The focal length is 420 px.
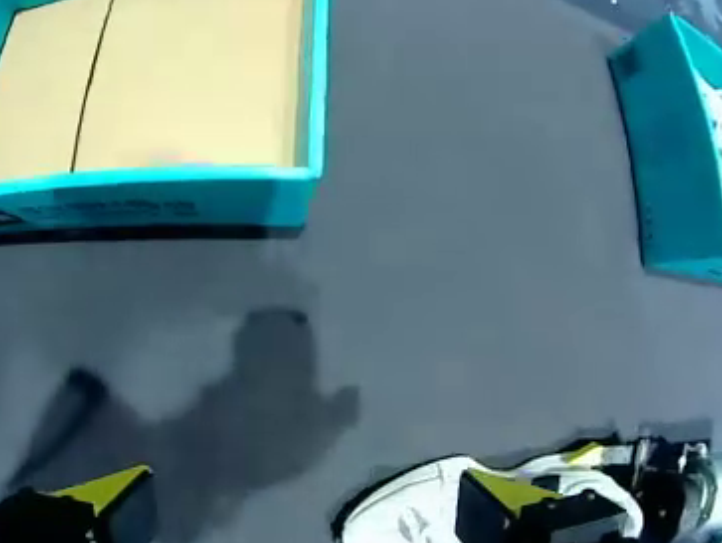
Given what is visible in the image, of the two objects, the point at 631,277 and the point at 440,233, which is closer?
the point at 440,233

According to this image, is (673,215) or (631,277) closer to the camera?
(673,215)

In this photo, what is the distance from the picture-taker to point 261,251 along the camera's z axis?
351mm

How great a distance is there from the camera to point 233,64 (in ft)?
1.16

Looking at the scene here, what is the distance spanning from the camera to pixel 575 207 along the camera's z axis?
0.42 metres

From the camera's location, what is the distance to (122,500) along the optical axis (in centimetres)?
7.1

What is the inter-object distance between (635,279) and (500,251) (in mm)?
204

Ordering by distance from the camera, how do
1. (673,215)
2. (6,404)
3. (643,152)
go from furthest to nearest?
(643,152) → (673,215) → (6,404)

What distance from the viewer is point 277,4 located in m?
0.37

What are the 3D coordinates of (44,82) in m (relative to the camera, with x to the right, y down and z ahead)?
(-0.318, -0.212, 0.315)

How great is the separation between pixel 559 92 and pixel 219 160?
1.278 ft

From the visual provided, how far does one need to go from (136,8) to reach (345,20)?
0.730 feet

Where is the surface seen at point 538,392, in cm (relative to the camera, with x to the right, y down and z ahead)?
(18.5, 11.9, 39.5)

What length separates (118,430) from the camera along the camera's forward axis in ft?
1.02

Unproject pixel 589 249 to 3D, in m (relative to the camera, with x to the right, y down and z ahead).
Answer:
(0.255, -0.031, 0.422)

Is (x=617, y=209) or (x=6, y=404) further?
(x=617, y=209)

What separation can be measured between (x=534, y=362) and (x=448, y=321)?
107 mm

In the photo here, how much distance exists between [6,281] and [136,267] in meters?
0.15

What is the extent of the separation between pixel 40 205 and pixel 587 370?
52.7 centimetres

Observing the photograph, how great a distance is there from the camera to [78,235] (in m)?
0.32

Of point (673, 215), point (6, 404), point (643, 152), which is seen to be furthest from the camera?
point (643, 152)

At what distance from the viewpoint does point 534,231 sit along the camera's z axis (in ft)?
1.33

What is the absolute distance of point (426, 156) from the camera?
389 millimetres
